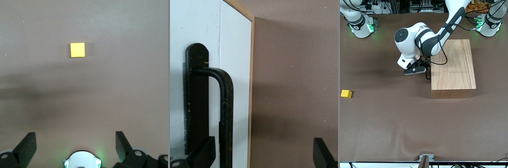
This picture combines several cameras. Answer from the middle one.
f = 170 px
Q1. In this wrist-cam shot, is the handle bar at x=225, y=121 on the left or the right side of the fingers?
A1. left

